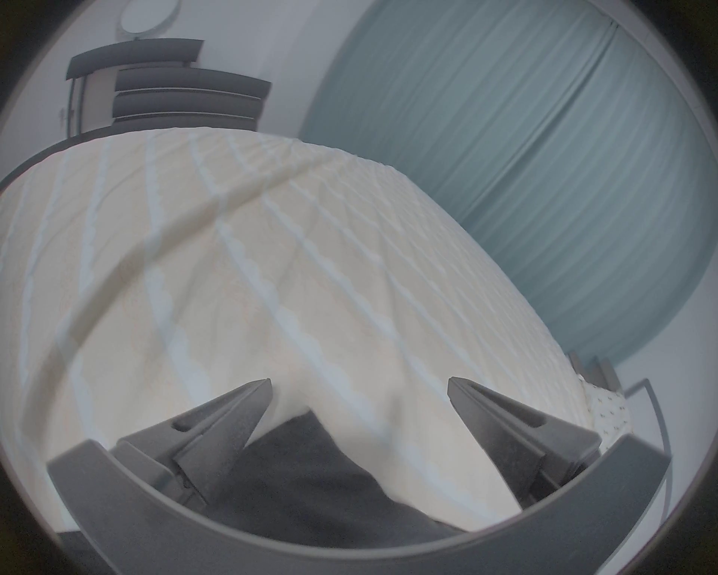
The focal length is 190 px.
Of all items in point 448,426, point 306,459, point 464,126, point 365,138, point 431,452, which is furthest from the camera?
point 365,138

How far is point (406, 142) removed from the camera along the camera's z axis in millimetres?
1132

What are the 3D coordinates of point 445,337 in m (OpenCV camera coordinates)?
(0.114, 0.065, 0.233)

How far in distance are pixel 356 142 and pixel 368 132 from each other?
0.13 m

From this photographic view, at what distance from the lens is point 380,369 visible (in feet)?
0.52

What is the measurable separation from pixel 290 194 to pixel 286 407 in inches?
10.34

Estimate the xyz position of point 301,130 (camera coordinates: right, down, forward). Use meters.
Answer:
(-0.563, -1.561, 1.575)

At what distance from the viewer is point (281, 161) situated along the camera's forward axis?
309 mm

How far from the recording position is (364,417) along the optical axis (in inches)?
4.89

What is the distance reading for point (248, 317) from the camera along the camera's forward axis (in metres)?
0.13

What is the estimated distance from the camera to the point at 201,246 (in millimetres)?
137

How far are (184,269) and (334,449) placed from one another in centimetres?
16.6

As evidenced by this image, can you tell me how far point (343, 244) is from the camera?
0.24 m

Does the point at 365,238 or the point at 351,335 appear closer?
the point at 351,335

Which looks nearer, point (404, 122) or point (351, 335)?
point (351, 335)

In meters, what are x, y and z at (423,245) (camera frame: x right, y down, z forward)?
(0.137, -0.087, 0.391)

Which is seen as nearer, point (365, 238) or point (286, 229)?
point (286, 229)

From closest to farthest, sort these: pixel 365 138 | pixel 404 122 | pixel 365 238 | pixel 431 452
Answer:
pixel 431 452
pixel 365 238
pixel 404 122
pixel 365 138

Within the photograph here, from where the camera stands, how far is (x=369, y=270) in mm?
237

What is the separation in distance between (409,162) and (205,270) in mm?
1430

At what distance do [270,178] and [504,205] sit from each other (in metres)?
1.26

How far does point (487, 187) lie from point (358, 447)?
4.412ft

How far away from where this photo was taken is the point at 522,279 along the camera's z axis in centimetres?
100.1
